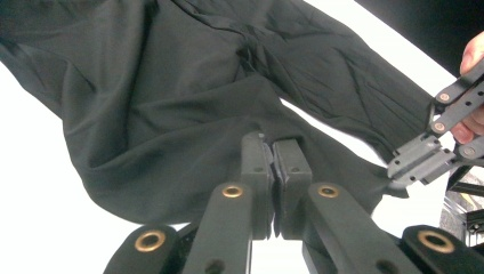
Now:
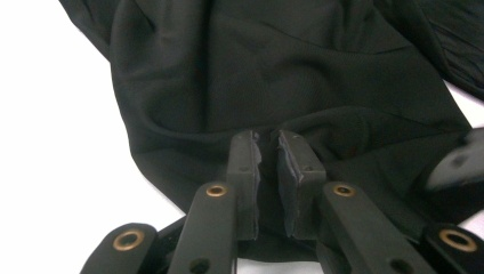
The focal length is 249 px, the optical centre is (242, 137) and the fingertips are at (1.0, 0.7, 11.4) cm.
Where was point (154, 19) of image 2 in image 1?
[92, 82]
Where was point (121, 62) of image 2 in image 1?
[68, 119]
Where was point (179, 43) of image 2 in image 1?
[113, 102]
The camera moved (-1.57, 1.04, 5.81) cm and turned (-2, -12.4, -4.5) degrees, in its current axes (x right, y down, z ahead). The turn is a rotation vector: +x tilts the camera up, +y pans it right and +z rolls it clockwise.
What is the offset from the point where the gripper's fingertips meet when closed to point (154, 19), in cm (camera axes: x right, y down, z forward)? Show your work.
In image 1: (92, 82)
Lens distortion: small
Without the rotation = (92, 82) rotated by (2, 12.4, 4.5) degrees = (161, 70)
Shift in y = 70 - 19 = 51 px
Pixels from centre = 70 - 137 = -67 px
Depth = (focal length × move down - pixels from centre × move ahead) / shift = (249 × 1.04 - (-67) × 5.81) / 51 = (258.96 - (-389.27)) / 51 = 648.23 / 51 = 12.7 cm
Right of the camera = (x - centre x) × depth / focal length = (154 - 242) × 12.7 / 249 = -4.5 cm
Down from the camera = (y - centre y) × depth / focal length = (19 - 137) × 12.7 / 249 = -6.0 cm
Offset = (right, down, depth) - fingertips = (-4.5, -6.0, 12.7) - (1.0, 0.7, 11.4) = (-5.5, -6.7, 1.3) cm
Is that point where the fingertips would close? no
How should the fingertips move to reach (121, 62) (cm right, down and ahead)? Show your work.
In image 1: (68, 119)
Lens distortion: small
Without the rotation = (68, 119) rotated by (2, 12.4, 4.5) degrees = (140, 103)
Shift in y = 103 - 62 = 41 px
Pixels from centre = 103 - 137 = -34 px
Depth = (focal length × move down - pixels from centre × move ahead) / shift = (249 × 1.04 - (-34) × 5.81) / 41 = (258.96 - (-197.54)) / 41 = 456.5 / 41 = 11.1 cm
Right of the camera = (x - centre x) × depth / focal length = (121 - 242) × 11.1 / 249 = -5.4 cm
Down from the camera = (y - centre y) × depth / focal length = (62 - 137) × 11.1 / 249 = -3.3 cm
Offset = (right, down, depth) - fingertips = (-5.4, -3.3, 11.1) - (1.0, 0.7, 11.4) = (-6.4, -4.0, -0.3) cm
Is that point where the fingertips would close? no
